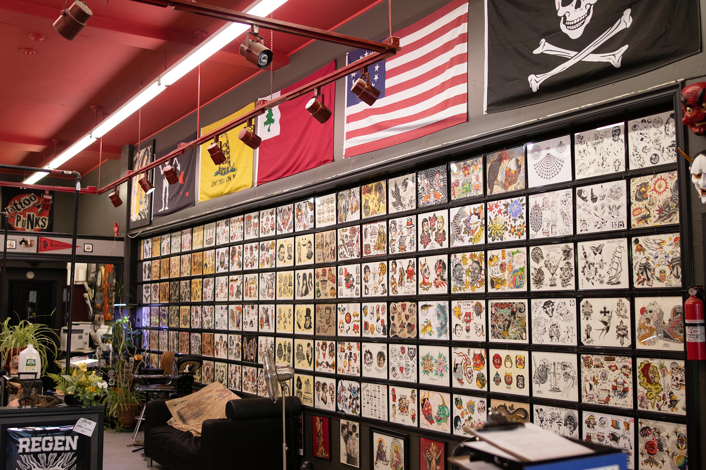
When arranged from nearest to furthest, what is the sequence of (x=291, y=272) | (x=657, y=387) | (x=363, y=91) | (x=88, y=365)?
(x=657, y=387) < (x=363, y=91) < (x=291, y=272) < (x=88, y=365)

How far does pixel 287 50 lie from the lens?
22.2ft

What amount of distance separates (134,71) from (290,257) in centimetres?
347

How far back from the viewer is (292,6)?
19.3ft

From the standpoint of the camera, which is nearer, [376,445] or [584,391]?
[584,391]

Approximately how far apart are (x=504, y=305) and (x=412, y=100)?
75.3 inches

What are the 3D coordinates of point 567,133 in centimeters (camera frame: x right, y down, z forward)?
(143, -68, 395)

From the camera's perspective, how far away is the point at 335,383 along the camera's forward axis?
5820 millimetres

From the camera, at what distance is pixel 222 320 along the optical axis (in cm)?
793

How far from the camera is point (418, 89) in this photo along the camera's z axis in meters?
4.96

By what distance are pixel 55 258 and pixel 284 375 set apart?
7.38 metres

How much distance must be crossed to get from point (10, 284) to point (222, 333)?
796 cm

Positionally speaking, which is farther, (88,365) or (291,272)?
(88,365)

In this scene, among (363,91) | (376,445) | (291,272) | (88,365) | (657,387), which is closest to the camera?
(657,387)

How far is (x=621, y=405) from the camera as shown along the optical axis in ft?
11.6

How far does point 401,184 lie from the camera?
525 cm

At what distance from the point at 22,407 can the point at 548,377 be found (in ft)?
11.9

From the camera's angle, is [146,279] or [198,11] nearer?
[198,11]

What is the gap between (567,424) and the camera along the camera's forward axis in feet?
12.5

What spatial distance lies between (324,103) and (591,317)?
3.00m

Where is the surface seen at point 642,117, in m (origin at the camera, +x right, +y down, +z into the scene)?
(1.75, -0.71, 3.58)

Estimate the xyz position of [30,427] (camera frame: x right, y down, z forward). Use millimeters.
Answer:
(-2199, 1315, 4031)

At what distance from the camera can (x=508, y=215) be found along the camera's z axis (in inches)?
168
